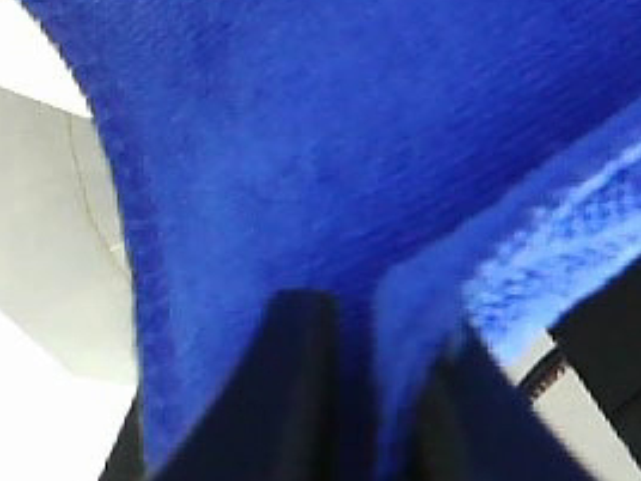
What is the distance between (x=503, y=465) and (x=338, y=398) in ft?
0.076

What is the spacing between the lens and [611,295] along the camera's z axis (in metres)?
0.337

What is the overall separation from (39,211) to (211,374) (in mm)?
705

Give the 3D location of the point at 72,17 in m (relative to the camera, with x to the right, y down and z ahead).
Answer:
(-0.031, -0.028, 0.146)

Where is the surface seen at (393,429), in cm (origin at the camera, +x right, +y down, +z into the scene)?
(0.6, 1.6, 10.2)

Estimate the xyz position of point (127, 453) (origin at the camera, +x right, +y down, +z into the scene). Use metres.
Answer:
(-0.048, 0.052, 0.309)

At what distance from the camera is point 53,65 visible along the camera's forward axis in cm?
42.8

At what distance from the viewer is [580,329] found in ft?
1.114

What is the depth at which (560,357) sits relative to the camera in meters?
0.373

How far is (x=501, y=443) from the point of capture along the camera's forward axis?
0.294 ft

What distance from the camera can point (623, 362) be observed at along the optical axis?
331 mm

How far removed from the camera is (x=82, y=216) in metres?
0.841

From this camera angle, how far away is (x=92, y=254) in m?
0.827

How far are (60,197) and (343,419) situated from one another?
0.756m

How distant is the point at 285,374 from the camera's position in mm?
100
